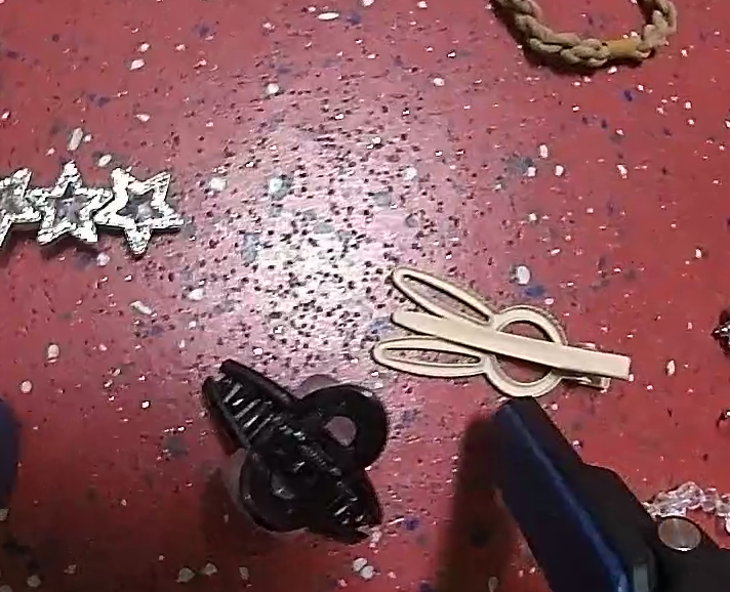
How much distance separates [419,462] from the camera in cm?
12.5

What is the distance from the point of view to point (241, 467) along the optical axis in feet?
0.34

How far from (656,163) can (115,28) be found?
0.456ft

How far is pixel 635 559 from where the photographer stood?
0.237 ft

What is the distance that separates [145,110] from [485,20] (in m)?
0.09

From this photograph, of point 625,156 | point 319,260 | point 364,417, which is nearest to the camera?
point 364,417

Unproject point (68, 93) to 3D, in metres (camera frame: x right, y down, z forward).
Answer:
(-0.064, -0.044, 0.121)

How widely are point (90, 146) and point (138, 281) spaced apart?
0.03 metres

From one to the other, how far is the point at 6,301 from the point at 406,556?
0.314 ft

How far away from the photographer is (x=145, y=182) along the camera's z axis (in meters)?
0.12

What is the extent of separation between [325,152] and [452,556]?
89mm

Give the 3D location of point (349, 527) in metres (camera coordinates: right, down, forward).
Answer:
(-0.002, 0.043, 0.112)

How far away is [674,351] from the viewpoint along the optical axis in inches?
5.64

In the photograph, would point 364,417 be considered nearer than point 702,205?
Yes

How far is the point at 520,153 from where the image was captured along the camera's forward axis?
142mm

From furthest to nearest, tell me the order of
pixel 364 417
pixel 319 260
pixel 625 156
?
pixel 625 156 > pixel 319 260 > pixel 364 417

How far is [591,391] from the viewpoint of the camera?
136 mm

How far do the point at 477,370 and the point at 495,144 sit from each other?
0.168 feet

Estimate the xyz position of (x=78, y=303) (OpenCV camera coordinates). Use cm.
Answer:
(-5.6, 0.2, 11.5)

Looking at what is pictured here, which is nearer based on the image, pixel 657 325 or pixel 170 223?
pixel 170 223

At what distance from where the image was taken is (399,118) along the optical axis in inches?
5.38

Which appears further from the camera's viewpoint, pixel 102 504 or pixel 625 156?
pixel 625 156

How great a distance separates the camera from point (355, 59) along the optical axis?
5.39 inches
